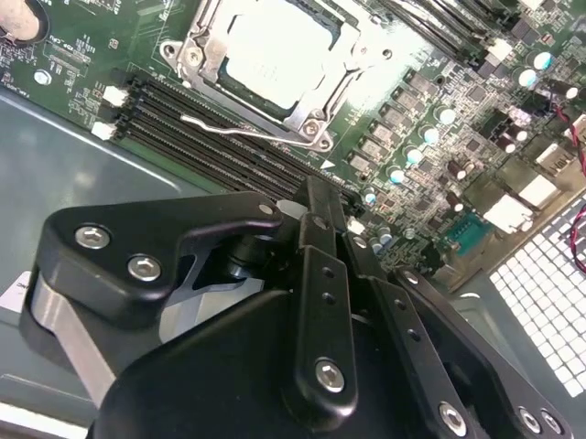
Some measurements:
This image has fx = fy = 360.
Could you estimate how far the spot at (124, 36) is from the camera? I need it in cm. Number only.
18.0
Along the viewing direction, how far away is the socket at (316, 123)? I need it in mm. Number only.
197
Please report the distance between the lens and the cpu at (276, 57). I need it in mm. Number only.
177
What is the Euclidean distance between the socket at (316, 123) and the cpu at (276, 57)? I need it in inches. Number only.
1.6
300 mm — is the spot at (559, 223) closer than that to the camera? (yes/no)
Yes.
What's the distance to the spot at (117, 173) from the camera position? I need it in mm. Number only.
207
